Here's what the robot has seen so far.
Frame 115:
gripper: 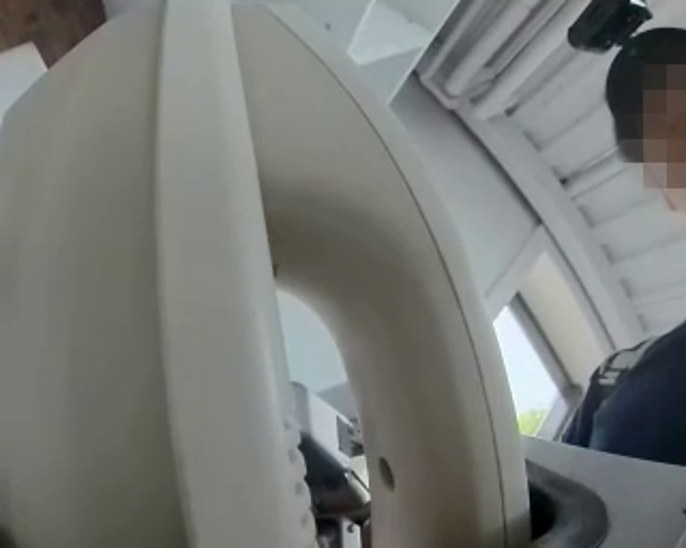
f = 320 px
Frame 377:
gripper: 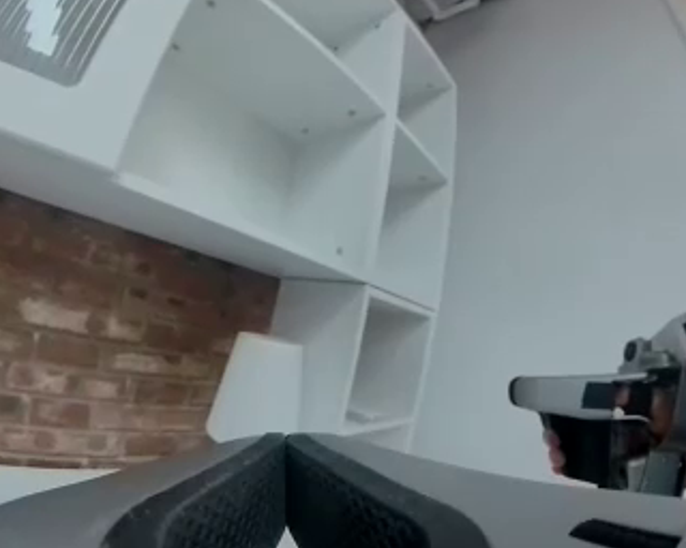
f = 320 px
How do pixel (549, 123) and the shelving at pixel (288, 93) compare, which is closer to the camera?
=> shelving at pixel (288, 93)
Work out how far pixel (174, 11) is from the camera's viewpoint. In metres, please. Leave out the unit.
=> 0.26
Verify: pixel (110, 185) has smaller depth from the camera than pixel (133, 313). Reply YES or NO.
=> YES
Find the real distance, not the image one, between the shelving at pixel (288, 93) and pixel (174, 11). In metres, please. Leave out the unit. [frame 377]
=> 0.32
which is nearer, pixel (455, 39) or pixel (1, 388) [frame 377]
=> pixel (1, 388)
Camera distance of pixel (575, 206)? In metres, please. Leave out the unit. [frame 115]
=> 1.62
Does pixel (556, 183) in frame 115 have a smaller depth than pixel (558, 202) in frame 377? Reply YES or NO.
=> NO
